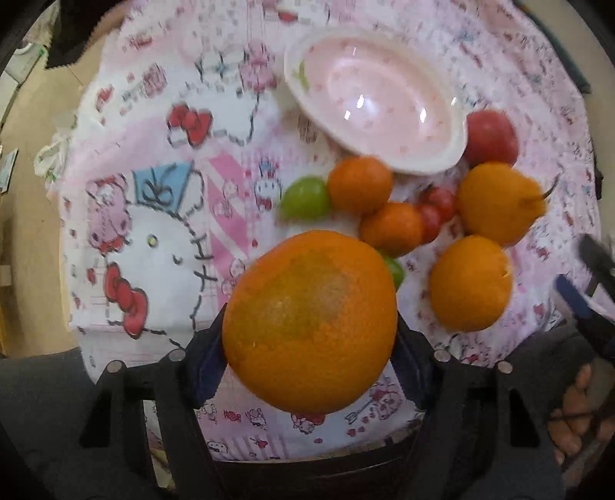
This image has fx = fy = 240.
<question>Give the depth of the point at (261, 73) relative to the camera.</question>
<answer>17.4 centimeters</answer>
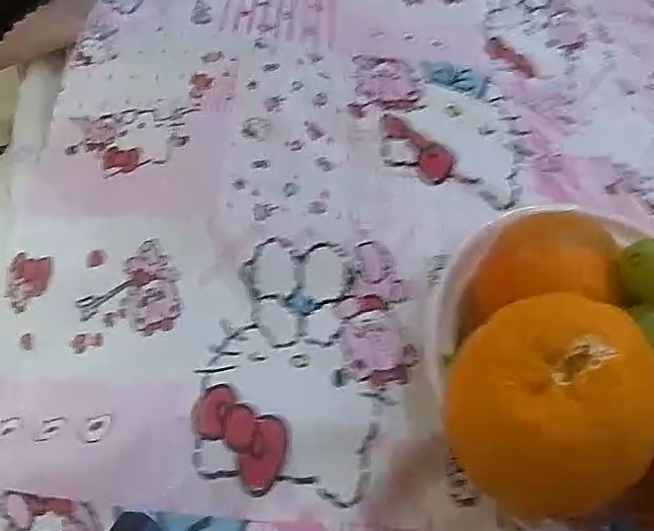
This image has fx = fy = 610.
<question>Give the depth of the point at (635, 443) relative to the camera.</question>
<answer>17.4 centimeters</answer>
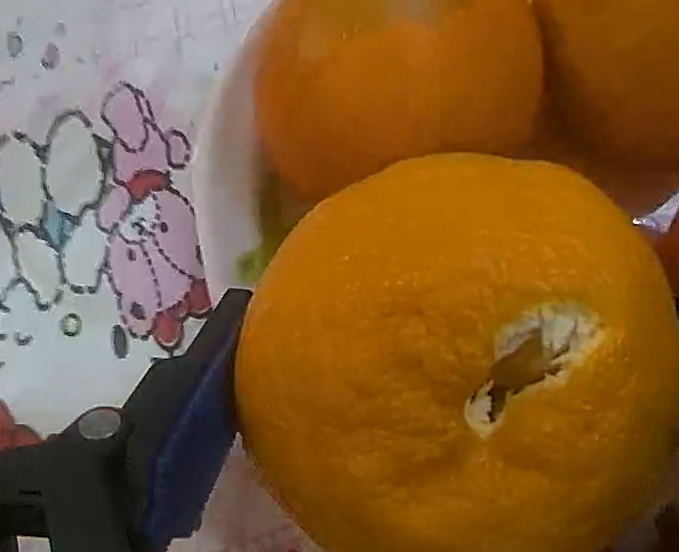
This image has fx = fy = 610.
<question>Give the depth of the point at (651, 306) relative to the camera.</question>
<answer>8.2 centimeters</answer>
